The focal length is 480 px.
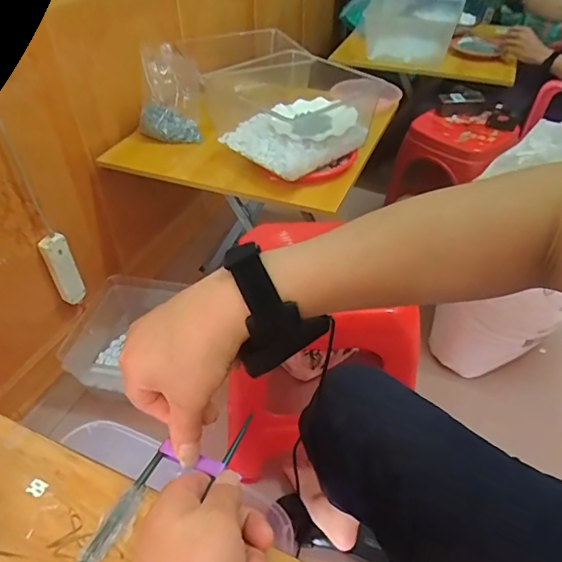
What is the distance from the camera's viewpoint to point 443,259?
0.316m

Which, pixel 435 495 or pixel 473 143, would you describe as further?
pixel 473 143

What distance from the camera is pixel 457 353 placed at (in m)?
1.264

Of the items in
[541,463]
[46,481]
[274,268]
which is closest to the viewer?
[274,268]

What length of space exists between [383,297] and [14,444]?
30.0 centimetres

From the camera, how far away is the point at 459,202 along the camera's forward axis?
31.7cm

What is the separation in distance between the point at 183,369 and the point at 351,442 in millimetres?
347

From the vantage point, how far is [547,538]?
0.508m

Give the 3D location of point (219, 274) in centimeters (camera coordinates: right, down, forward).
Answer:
(-4.0, -0.4, 31.4)

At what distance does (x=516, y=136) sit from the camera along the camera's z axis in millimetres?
1402

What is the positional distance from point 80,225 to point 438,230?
42.25 inches

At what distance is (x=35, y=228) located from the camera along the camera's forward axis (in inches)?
42.56

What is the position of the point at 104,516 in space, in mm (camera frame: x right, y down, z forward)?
(-118, 158, 324)

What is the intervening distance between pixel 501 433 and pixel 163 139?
1.194 metres

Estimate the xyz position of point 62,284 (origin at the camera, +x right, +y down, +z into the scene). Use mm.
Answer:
(-525, 9, 1161)

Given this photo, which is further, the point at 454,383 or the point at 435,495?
the point at 454,383

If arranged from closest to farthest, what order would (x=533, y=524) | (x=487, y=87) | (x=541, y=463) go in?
(x=533, y=524) < (x=541, y=463) < (x=487, y=87)

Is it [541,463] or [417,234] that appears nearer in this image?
[417,234]

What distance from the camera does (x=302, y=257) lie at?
31.3 centimetres

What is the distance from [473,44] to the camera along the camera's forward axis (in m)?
1.728

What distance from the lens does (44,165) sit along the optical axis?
104.9 cm

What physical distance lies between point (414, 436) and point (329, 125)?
772 millimetres

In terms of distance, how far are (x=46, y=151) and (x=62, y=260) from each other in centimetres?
24.9
